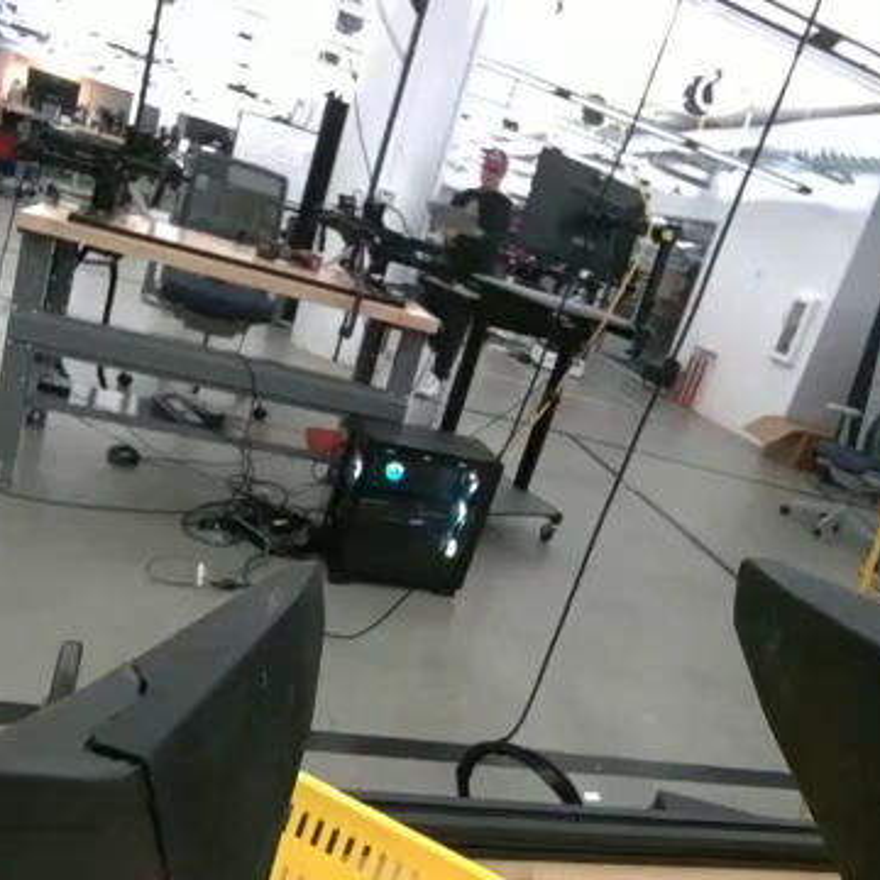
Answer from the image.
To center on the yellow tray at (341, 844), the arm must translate left.
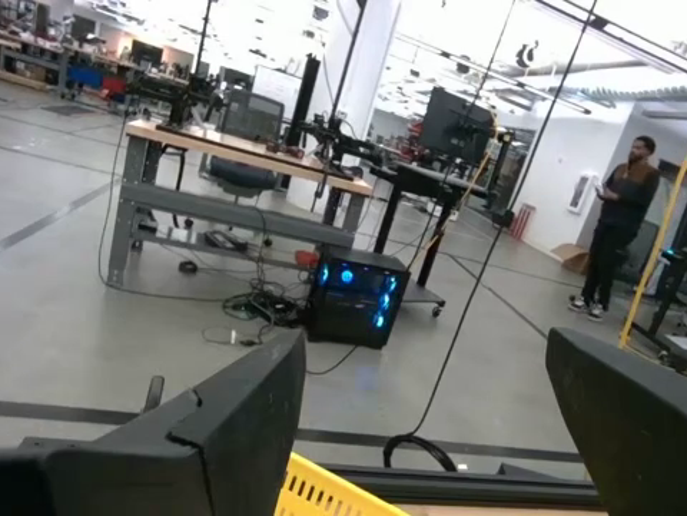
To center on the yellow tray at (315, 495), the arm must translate left.
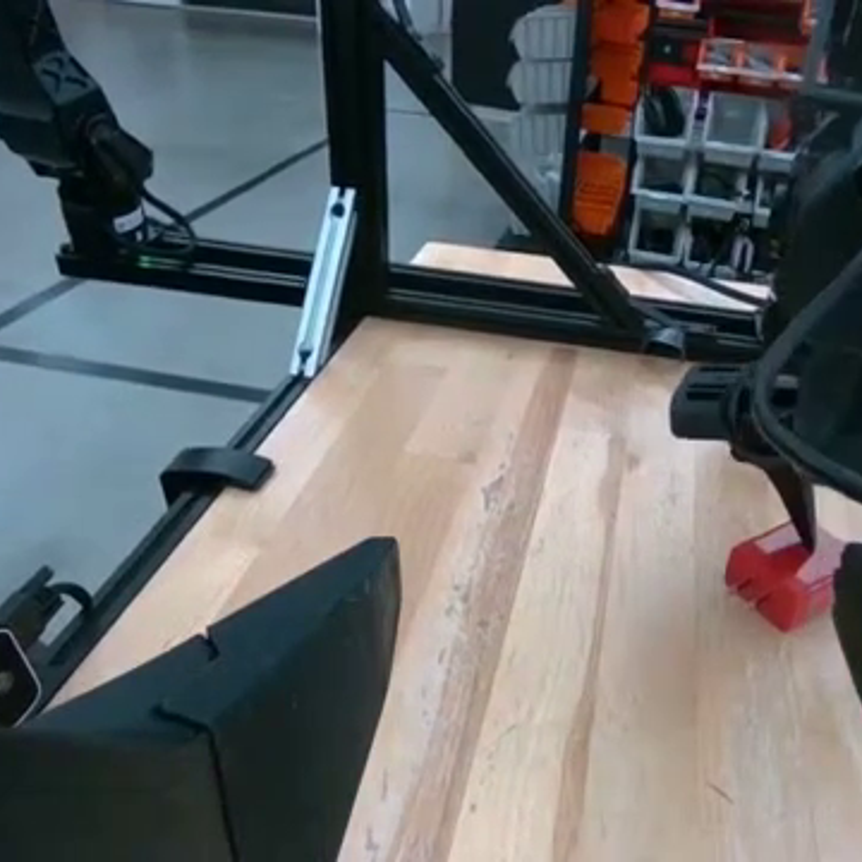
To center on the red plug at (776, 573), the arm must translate right.
